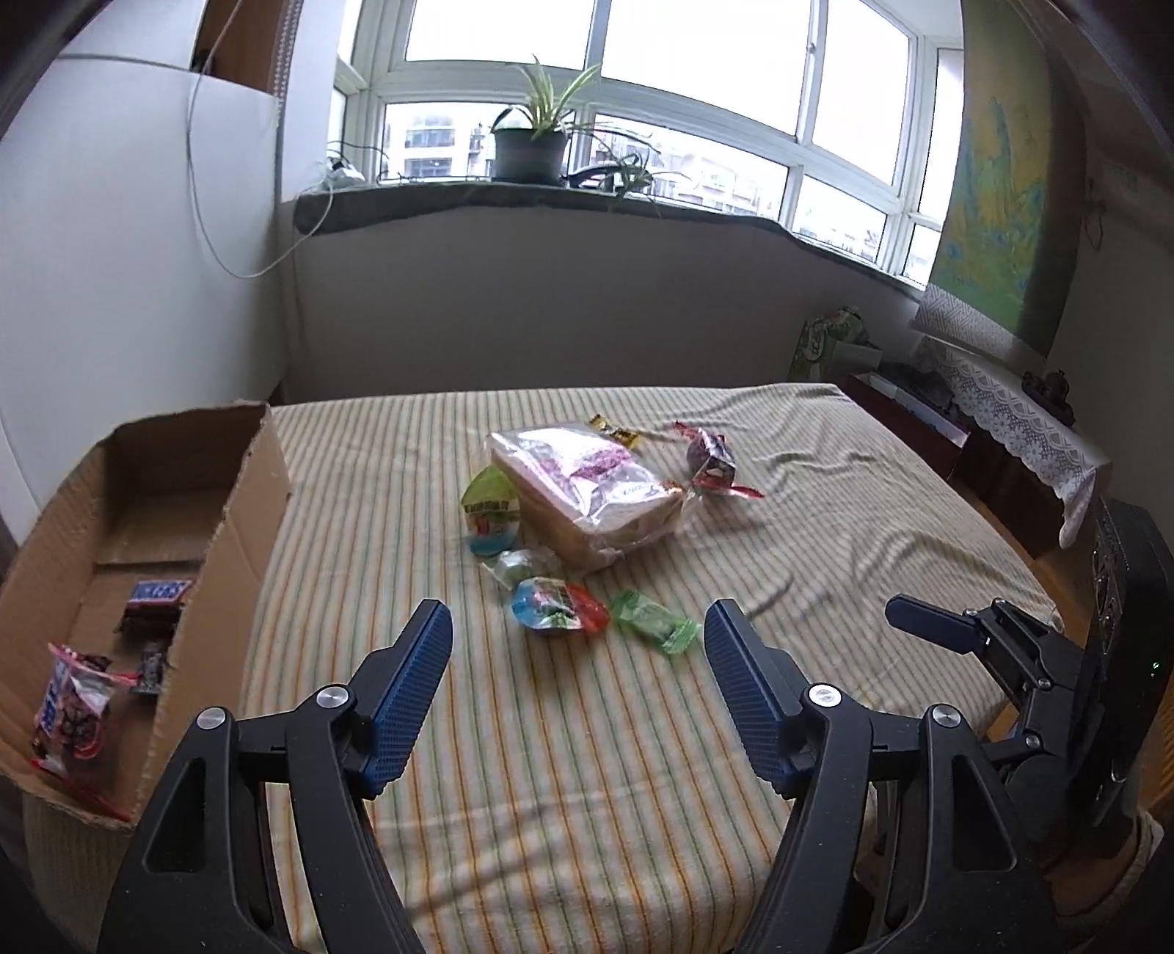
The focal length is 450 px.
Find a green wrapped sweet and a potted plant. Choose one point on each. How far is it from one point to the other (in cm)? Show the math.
Green wrapped sweet: pixel (652, 621), depth: about 22.1 cm
Potted plant: pixel (529, 147), depth: about 63.8 cm
Gap in the image plane: about 68.9 cm
Depth gap = 63.8 - 22.1 = 41.7 cm
Total distance = sqrt(gap in the image plane^2 + depth gap^2) = sqrt(68.9^2 + 41.7^2) = 80.5 cm
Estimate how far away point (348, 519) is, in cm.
25.5
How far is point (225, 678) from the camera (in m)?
0.14
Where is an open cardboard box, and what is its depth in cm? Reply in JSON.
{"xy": [243, 529], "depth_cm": 17.8}
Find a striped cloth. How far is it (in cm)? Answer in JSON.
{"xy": [602, 770], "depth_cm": 15.9}
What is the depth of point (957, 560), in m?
0.28
